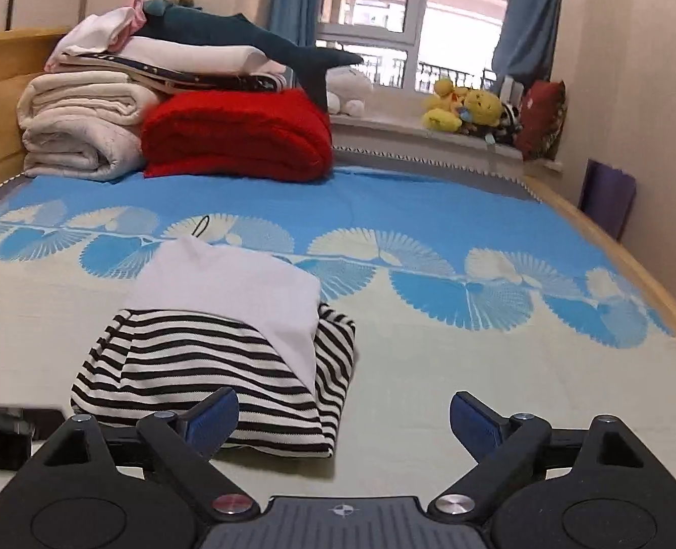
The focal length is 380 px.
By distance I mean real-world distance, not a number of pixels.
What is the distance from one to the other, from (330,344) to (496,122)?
4.708 feet

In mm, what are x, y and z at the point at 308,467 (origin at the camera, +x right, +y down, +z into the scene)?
(-27, 171, 304)

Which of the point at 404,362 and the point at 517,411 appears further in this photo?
the point at 404,362

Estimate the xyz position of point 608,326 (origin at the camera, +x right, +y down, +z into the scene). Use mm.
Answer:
(490, 85, 550)

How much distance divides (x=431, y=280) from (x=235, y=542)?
0.616 metres

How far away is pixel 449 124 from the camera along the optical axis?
1.395m

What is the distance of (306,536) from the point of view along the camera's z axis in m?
0.046

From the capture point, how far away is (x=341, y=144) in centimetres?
145.6

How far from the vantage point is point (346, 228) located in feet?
2.619

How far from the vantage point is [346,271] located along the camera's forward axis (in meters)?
0.633

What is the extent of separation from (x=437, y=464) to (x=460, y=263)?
45.9 cm

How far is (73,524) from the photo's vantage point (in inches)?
1.56

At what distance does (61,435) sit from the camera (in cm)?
6.8

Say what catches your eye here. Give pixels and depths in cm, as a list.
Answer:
- red blanket (238, 137): 97.2 cm
- bed sheet (500, 397): 39.8 cm

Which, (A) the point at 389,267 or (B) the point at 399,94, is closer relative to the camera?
(A) the point at 389,267

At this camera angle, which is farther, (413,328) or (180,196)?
(180,196)

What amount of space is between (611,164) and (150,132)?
1.683 meters

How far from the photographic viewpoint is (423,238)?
792 millimetres
